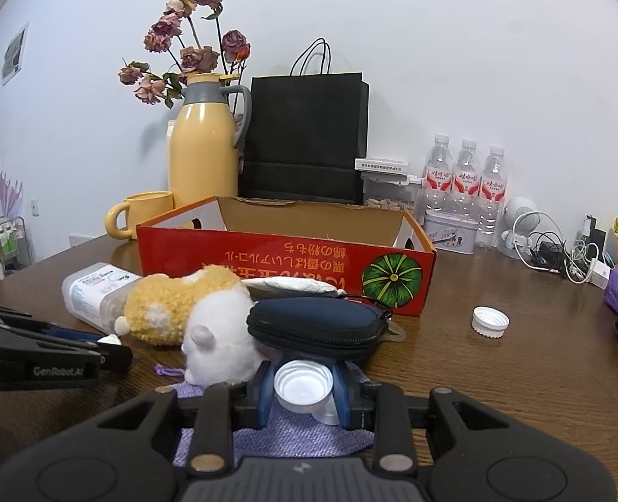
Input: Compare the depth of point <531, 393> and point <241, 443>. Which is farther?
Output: Point <531, 393> lies farther out.
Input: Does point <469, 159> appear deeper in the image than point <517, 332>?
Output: Yes
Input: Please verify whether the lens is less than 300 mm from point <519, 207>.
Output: No
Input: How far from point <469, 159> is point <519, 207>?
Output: My estimate is 145 mm.
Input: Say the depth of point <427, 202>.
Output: 636 mm, roughly.
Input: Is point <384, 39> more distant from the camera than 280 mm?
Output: Yes
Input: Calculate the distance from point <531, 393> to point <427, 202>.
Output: Best guess: 494 mm.
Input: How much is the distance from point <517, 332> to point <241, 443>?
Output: My estimate is 301 mm.
